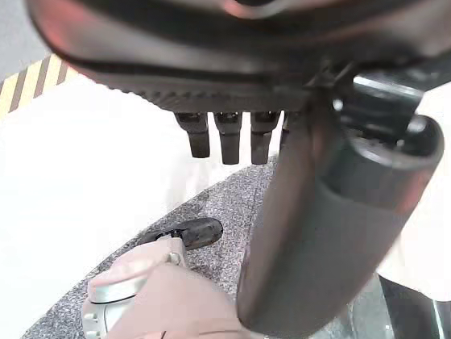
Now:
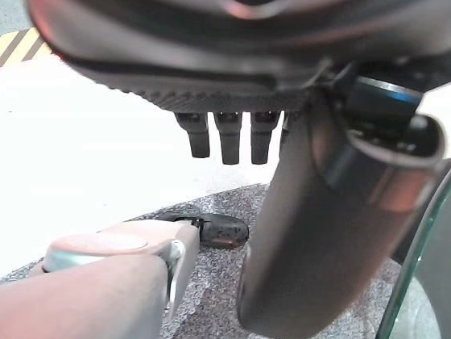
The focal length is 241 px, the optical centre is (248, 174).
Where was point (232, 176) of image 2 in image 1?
[197, 182]
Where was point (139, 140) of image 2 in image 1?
[105, 178]
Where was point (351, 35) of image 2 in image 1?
on the gripper
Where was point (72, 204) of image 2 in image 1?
[64, 251]
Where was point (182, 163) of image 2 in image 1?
[149, 185]
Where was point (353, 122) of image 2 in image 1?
on the gripper
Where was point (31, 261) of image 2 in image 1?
[44, 310]
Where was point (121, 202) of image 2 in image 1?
[106, 235]
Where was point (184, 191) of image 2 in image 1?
[159, 209]
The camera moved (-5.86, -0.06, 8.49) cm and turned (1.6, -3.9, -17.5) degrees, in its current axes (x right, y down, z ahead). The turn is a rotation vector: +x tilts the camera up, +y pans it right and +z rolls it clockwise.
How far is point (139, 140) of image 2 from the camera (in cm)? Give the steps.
Same point in image 1: (105, 178)
Lens distortion: small
With the camera's turn undone = (105, 178) rotated by (-1.6, 3.9, 17.5) degrees = (130, 145)
Parallax in x = 130 - 139 = -9 px, too small to triangulate
Depth ≈ 54.2 cm
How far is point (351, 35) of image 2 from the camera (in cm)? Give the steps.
Same point in image 1: it moves with the camera, so can't triangulate
Depth ≈ 6.2 cm
